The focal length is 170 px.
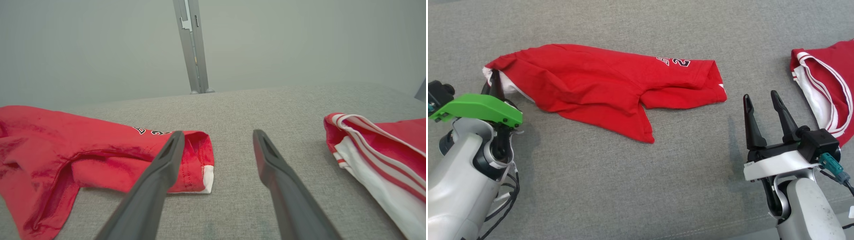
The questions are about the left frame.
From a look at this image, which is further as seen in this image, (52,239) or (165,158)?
(52,239)

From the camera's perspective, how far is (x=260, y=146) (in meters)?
0.089

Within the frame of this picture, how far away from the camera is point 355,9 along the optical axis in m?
0.567

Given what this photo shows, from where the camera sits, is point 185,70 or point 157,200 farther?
point 185,70

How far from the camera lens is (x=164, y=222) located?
0.158m

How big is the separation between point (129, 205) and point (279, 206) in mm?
57

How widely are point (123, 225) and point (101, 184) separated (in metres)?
0.151

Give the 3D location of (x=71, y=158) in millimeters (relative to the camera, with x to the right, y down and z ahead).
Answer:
(-158, 43, 189)

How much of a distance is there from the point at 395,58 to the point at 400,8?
0.610ft

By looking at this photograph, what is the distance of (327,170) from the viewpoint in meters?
0.187

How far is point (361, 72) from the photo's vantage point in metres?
0.684

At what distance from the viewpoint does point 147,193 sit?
6.8cm

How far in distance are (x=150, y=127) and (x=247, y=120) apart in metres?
0.157

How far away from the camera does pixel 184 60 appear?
2.134 ft

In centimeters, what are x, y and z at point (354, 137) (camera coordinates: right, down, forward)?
(13.4, 1.6, 16.4)

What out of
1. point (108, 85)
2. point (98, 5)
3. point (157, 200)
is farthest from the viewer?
point (108, 85)

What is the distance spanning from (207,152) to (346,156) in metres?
0.145

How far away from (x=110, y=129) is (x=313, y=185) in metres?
0.243

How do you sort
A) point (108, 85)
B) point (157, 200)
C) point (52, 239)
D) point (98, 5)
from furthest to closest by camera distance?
point (108, 85)
point (98, 5)
point (52, 239)
point (157, 200)

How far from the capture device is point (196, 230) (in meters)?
0.151

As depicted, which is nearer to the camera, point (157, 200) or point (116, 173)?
point (157, 200)

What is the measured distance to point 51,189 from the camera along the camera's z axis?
16.7 centimetres

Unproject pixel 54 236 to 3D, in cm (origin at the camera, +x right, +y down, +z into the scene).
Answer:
(-14.9, 10.9, 15.2)
